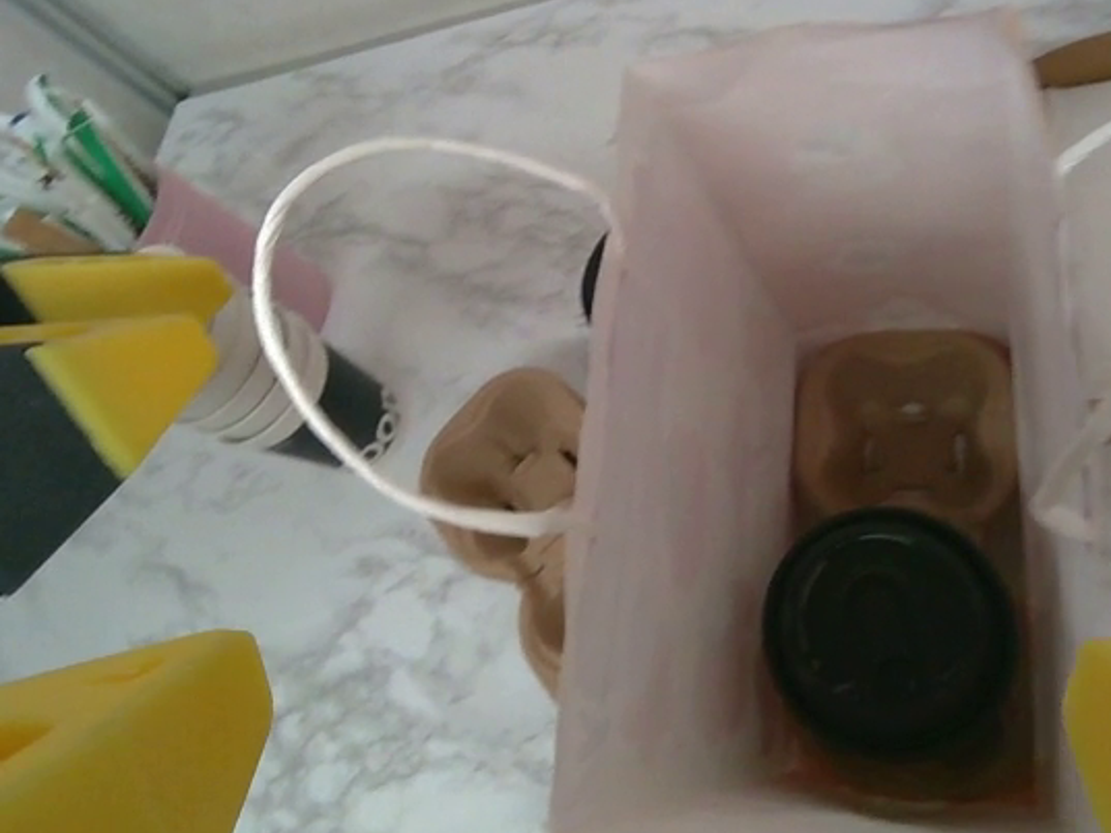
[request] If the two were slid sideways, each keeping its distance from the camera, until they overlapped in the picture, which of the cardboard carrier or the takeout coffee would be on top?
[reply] the takeout coffee
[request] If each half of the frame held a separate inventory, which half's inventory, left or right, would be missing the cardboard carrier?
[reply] left
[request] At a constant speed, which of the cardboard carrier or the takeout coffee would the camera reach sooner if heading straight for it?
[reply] the takeout coffee
